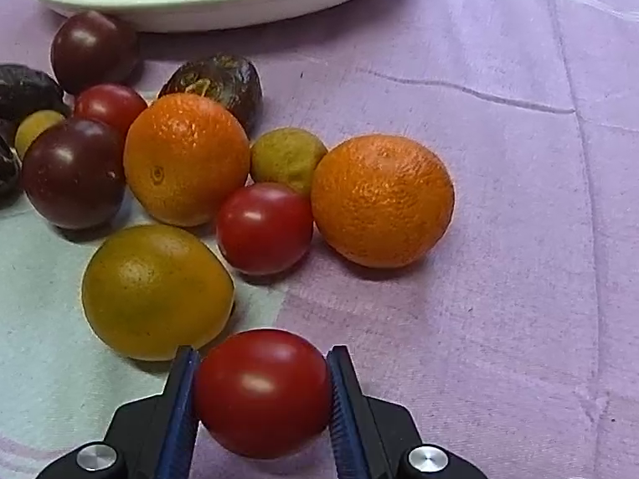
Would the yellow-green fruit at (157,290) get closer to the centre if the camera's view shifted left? Yes
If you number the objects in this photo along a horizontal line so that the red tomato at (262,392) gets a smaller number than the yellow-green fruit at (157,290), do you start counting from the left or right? Right
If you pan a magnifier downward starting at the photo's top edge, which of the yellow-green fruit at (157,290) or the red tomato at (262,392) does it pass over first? The yellow-green fruit
